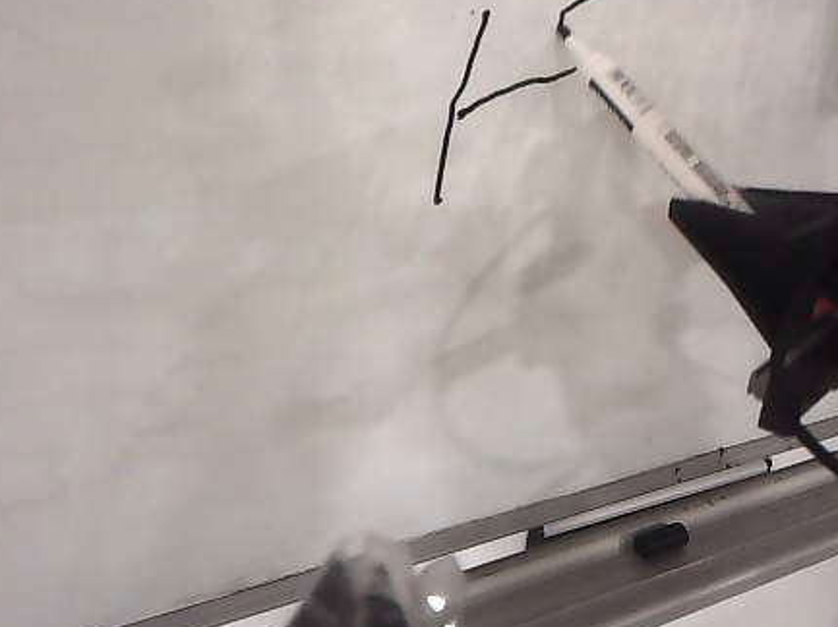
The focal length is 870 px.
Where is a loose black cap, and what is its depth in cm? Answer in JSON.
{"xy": [662, 540], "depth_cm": 54.5}
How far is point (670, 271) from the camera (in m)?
0.486
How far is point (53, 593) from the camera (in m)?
0.395
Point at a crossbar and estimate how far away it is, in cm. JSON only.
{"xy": [517, 88], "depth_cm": 38.9}
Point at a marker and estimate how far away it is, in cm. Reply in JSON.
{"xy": [653, 128], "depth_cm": 37.0}
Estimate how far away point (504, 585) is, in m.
0.513
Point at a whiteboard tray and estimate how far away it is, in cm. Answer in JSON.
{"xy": [614, 595], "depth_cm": 51.2}
